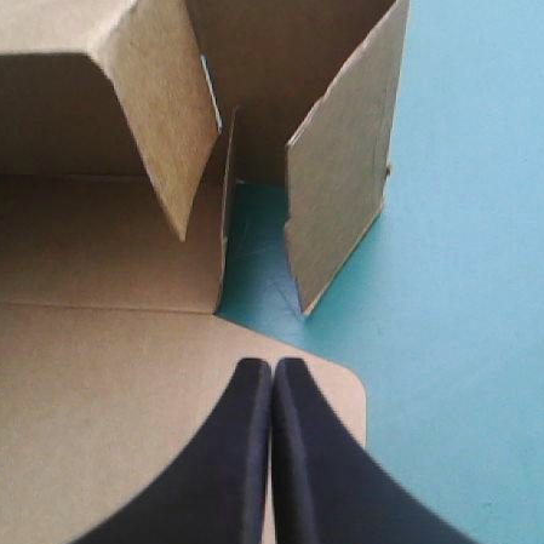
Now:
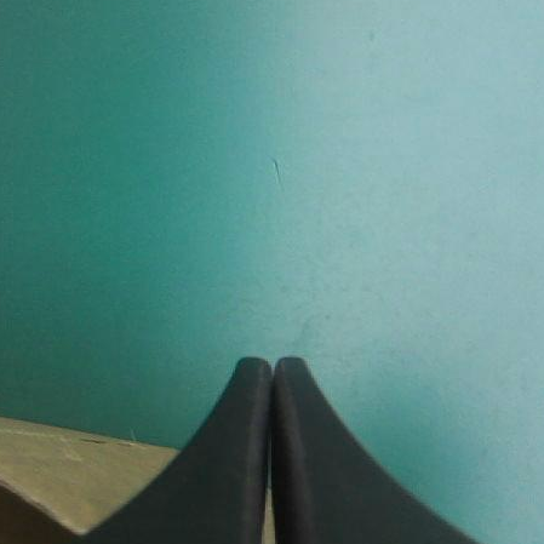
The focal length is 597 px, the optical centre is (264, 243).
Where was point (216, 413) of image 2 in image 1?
on the gripper
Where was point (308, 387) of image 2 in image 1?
on the gripper
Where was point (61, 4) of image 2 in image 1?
out of view
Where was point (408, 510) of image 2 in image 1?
on the gripper
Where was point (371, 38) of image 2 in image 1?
out of view
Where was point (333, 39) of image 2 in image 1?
out of view
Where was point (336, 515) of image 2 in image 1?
on the gripper
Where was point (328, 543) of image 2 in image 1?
on the gripper
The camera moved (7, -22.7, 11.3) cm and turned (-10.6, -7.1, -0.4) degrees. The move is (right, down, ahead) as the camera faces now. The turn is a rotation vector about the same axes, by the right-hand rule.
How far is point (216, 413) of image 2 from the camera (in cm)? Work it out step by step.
Match in image 1: it moves with the camera, so can't triangulate
Estimated depth: about 9.4 cm
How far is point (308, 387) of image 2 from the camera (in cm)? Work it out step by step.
Match in image 1: it moves with the camera, so can't triangulate
Estimated depth: about 10.5 cm
